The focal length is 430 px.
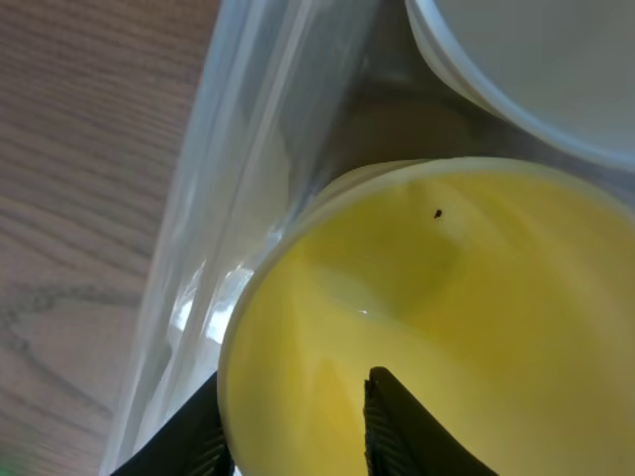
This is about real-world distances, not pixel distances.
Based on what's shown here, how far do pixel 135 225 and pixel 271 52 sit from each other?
8.0 centimetres

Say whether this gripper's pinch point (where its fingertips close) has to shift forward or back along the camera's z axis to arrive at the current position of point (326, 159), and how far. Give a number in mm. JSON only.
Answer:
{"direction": "forward", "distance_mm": 52}

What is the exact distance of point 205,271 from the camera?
0.16 meters

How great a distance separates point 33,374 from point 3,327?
0.03m

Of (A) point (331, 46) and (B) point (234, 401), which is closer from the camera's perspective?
(B) point (234, 401)

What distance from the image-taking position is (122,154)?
15.1cm

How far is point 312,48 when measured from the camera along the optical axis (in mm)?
136

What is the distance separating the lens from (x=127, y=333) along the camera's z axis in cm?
17.4

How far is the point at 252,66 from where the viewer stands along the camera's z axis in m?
0.14

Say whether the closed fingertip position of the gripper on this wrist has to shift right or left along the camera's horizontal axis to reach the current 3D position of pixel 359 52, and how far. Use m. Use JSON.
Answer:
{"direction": "right", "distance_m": 0.020}

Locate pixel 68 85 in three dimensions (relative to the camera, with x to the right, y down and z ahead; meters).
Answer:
(-0.087, -0.053, 0.144)

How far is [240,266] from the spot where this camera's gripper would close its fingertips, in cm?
7.3

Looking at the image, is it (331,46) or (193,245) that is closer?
(331,46)

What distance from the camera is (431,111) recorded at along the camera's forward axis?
0.459 ft

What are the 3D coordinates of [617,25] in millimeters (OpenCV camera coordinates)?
(87, -62, 129)

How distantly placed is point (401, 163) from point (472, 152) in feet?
0.08

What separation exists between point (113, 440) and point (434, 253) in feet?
0.55

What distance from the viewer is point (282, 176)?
150 millimetres

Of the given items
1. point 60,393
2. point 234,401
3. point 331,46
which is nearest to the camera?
point 234,401

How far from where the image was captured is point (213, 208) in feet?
0.51

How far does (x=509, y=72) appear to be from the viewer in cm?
13.4

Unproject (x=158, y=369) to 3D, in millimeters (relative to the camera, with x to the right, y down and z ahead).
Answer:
(-68, 56, 178)

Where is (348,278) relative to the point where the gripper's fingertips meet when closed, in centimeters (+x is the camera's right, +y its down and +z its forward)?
(1.7, -2.1, 4.9)

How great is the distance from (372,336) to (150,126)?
0.344 ft

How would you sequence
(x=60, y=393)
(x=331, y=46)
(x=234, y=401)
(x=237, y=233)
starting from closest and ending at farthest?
(x=234, y=401)
(x=331, y=46)
(x=237, y=233)
(x=60, y=393)

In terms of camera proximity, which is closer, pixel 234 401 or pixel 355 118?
pixel 234 401

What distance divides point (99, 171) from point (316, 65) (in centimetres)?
8.7
